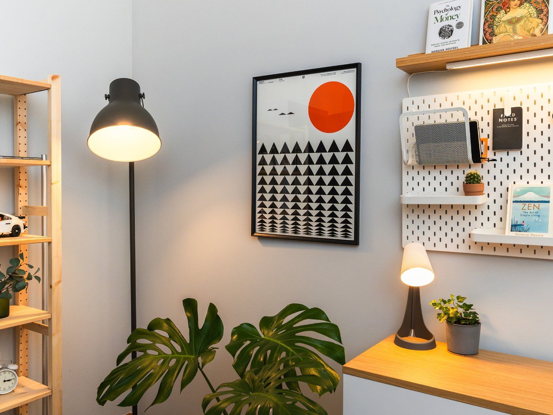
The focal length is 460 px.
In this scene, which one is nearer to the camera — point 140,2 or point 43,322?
point 43,322

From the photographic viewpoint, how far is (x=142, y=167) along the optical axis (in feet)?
8.93

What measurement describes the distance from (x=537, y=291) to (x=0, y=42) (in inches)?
97.7

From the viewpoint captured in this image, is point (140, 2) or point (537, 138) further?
point (140, 2)

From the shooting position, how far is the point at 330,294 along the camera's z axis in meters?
2.02

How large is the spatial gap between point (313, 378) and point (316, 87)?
1252 mm

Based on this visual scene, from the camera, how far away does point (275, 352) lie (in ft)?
5.06

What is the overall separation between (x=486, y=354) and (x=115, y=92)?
1.83m

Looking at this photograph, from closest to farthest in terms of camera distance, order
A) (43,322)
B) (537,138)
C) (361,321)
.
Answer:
(537,138) → (361,321) → (43,322)

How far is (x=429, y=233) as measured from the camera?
175 centimetres

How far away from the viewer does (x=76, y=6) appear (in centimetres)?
249

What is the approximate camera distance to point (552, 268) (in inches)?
61.1

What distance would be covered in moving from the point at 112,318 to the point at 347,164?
65.4 inches

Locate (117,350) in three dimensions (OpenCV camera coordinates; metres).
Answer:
(-0.94, 0.84, 2.68)

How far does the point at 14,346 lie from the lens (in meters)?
2.19

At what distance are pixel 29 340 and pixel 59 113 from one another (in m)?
1.13

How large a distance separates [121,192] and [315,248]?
130 centimetres

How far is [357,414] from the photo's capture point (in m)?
1.41

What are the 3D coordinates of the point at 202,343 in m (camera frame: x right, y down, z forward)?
(-0.28, 0.51, 1.72)

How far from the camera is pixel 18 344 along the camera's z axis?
7.10ft

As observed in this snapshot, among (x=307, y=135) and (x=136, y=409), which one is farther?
(x=136, y=409)

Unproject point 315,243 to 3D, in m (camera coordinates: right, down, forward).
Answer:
(0.18, 0.16, 2.07)

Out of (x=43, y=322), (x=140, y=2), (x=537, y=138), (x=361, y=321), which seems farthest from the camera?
(x=140, y=2)
